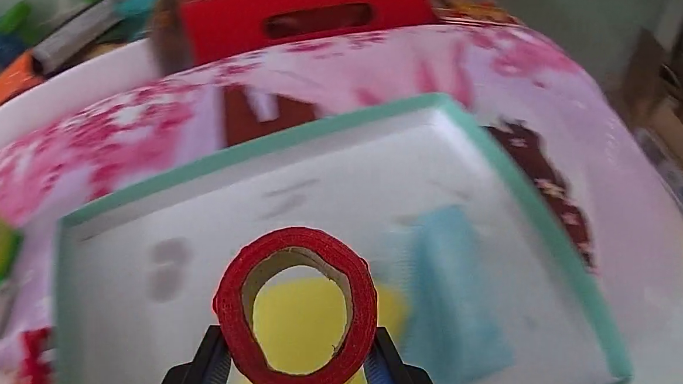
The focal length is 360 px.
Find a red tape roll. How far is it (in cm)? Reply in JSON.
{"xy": [297, 246], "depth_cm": 12.2}
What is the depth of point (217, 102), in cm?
29.8
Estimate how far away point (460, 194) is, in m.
0.223
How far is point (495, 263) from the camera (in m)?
0.195
